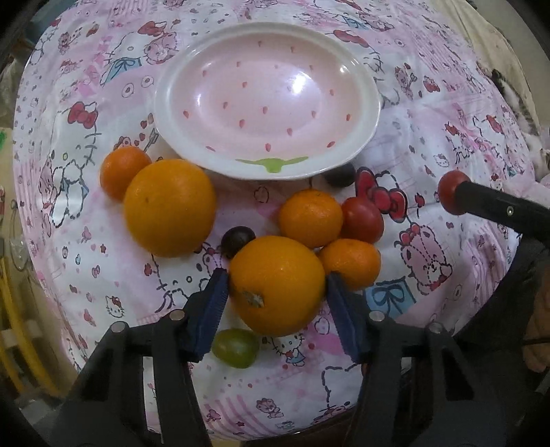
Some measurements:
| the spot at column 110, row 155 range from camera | 0.114 m |
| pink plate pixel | column 268, row 93 |
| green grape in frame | YES |
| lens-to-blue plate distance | no blue plate in view |
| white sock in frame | NO |
